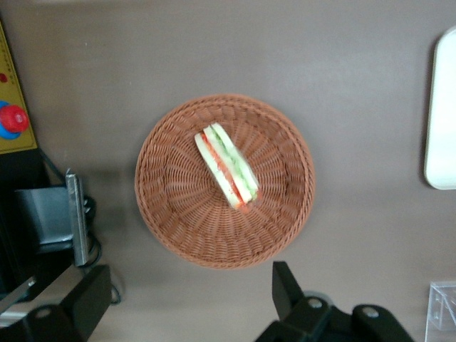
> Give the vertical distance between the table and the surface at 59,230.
5.2 cm
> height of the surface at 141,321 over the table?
0.0 cm
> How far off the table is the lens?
48.9 cm
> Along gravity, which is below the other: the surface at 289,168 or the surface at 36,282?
the surface at 289,168
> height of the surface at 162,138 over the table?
4.4 cm
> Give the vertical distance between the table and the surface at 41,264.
8.6 cm
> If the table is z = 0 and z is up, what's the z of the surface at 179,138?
1.8 cm
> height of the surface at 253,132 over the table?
1.6 cm
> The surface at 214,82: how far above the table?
0.0 cm
